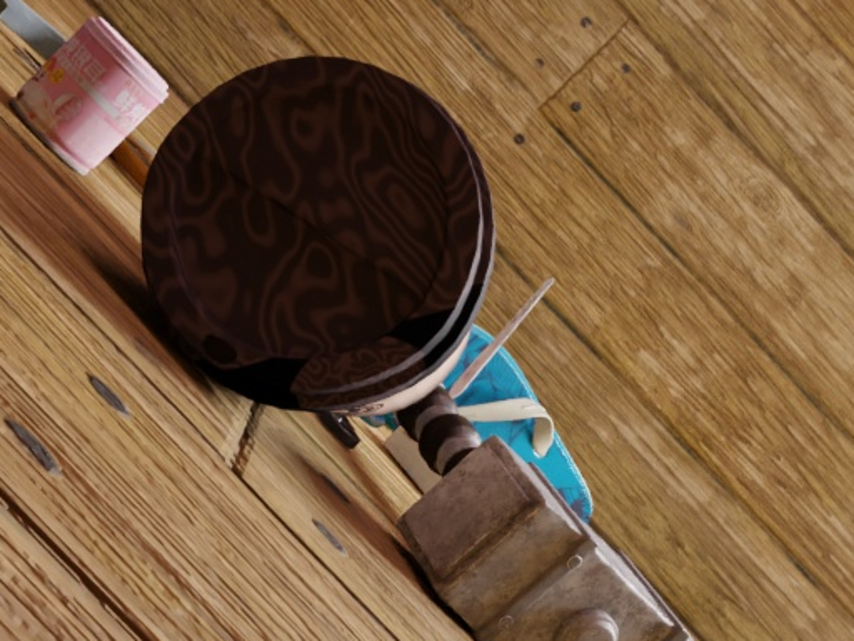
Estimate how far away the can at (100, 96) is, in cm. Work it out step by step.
Opposite edges: (135, 49), (43, 141)
Physical size ≈ 8.0 cm
Apparent size = √((135 − 43)² + (141 − 49)²) = 130 px
Focal length ≈ 1530 px
Distance = focal length × physical size ÷ apparent size = 1530 × 8.0 ÷ 130 = 94.2 cm
